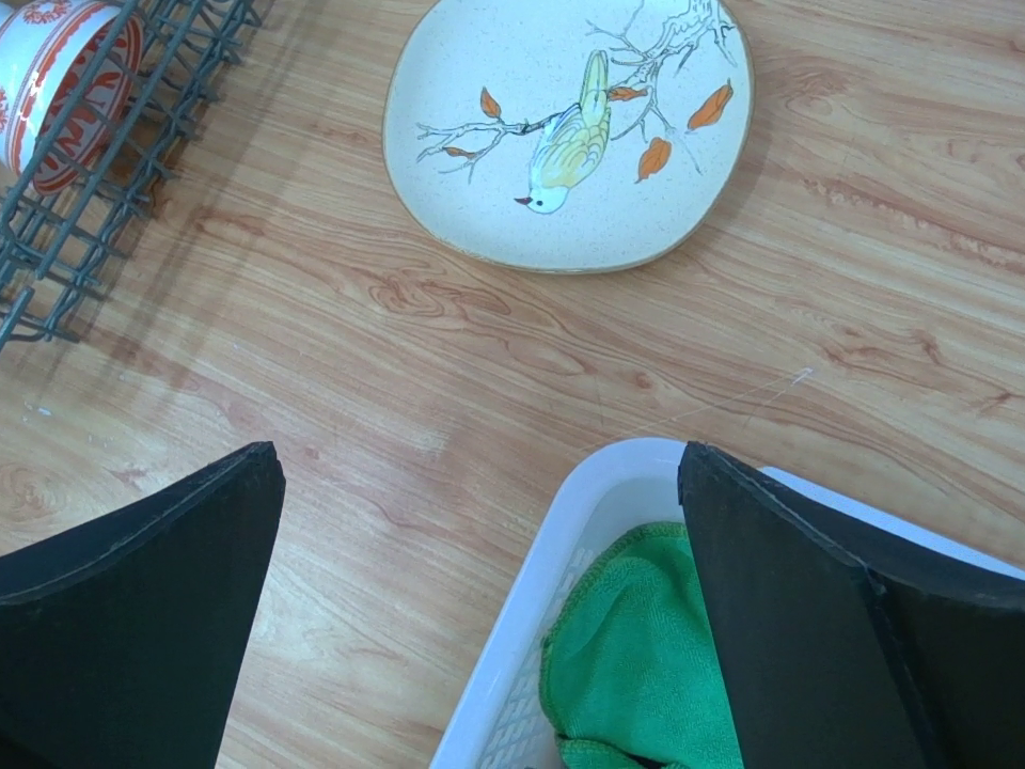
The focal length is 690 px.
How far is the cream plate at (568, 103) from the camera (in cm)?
37.2
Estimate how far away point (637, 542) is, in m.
0.293
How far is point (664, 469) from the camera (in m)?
0.248
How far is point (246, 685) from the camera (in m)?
0.360
